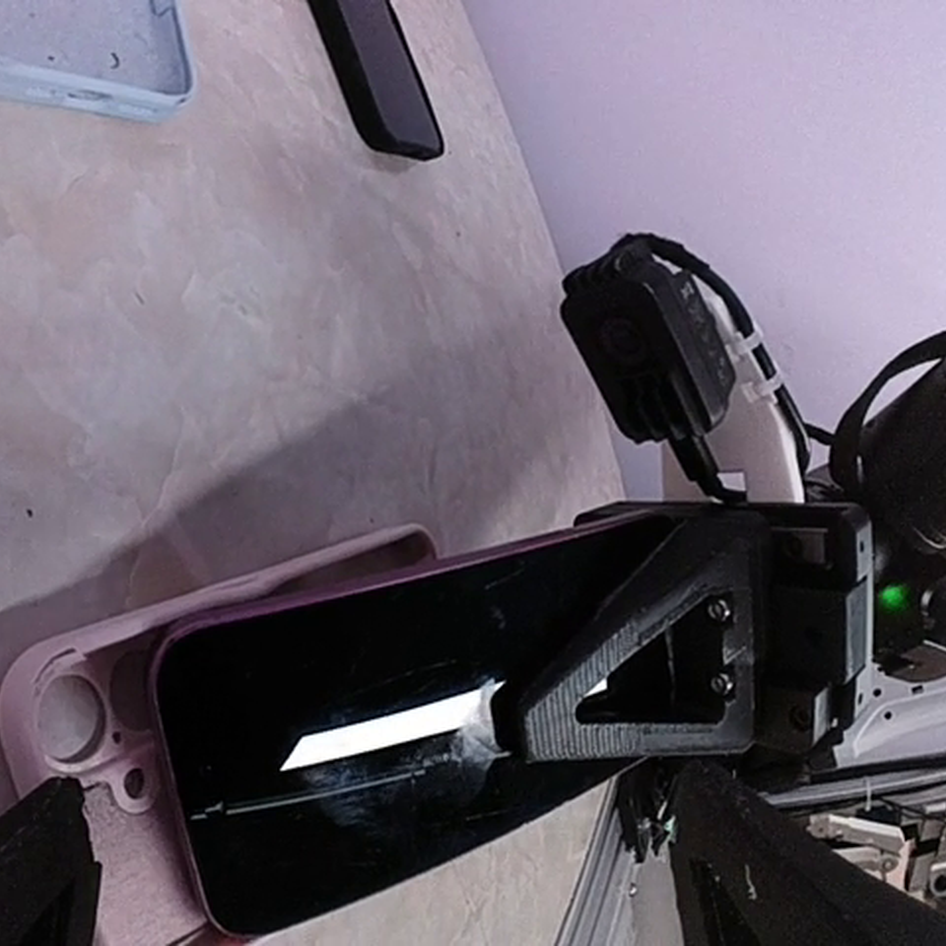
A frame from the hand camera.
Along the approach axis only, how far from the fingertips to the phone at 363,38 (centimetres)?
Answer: About 26.6 cm
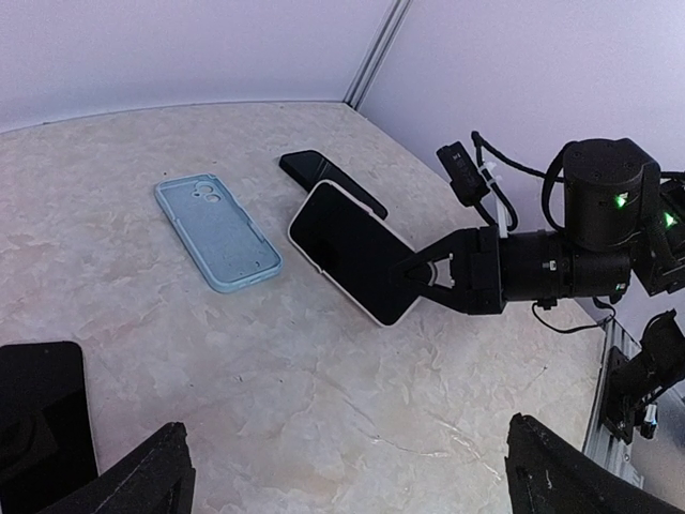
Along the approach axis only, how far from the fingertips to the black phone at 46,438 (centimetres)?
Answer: About 3.4 cm
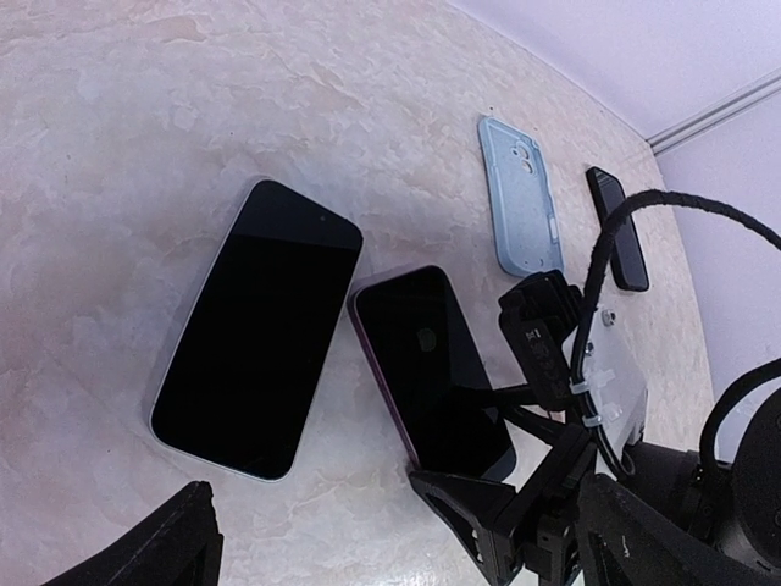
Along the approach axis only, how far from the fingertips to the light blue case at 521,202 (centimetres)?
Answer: About 29.2 cm
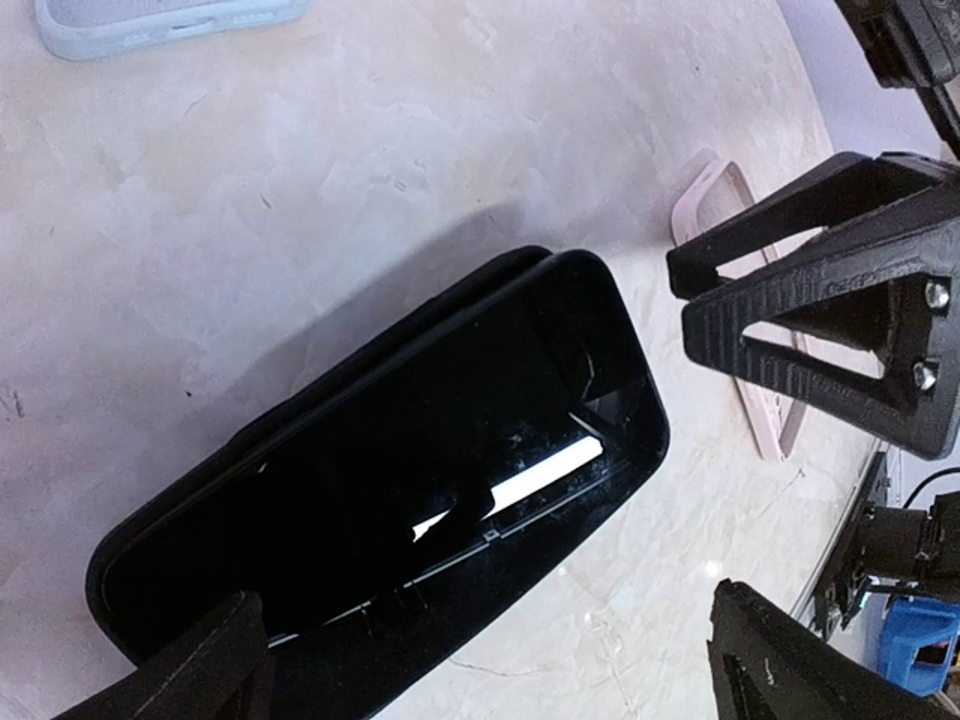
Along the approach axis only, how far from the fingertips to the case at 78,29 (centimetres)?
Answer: About 3.9 cm
